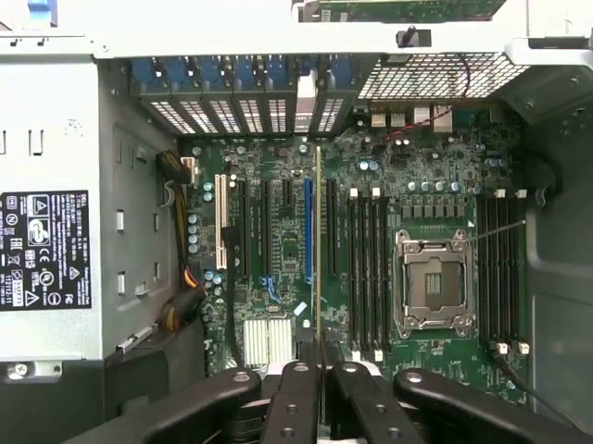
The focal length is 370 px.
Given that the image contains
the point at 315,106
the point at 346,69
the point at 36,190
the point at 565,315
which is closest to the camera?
the point at 36,190

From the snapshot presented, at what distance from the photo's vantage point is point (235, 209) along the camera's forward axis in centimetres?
34.3

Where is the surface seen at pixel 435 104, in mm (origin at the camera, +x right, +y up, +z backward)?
(123, 108, -319)

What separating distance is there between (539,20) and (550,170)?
0.172 metres

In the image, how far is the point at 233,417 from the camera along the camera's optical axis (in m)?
0.094

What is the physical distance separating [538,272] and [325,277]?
0.646 feet

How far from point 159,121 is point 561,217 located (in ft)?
1.134

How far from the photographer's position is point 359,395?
9.2 centimetres

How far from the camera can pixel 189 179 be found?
29.9 cm

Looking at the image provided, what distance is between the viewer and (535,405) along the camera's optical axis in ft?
1.118

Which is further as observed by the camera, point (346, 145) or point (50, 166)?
point (346, 145)

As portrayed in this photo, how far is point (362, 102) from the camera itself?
1.034ft

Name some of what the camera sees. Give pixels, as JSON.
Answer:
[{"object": "ram", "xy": [317, 240]}]

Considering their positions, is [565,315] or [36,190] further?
[565,315]

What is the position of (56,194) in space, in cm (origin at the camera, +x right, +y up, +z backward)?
(-13.0, 1.7, -19.7)

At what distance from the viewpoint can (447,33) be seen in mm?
197

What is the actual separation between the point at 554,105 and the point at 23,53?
34.3cm

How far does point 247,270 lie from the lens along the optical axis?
1.099ft
